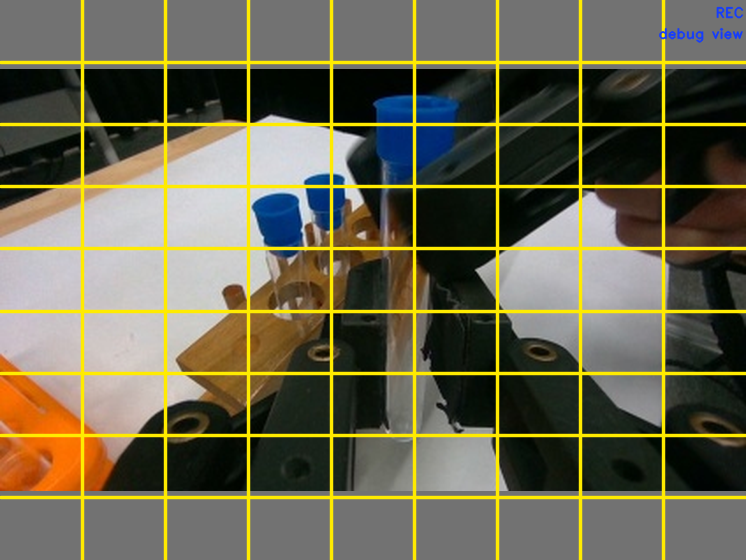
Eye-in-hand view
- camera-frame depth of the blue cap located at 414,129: 6.4 centimeters
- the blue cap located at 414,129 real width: 1.4 centimeters
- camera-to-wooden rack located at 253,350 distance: 13.7 centimeters
